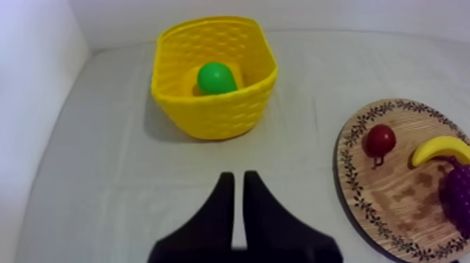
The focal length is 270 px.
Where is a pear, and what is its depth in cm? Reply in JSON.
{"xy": [215, 77], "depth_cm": 47.8}
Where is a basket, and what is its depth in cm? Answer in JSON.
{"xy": [217, 115], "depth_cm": 40.2}
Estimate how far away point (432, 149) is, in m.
0.372
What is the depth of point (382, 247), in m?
0.311
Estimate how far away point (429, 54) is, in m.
0.590
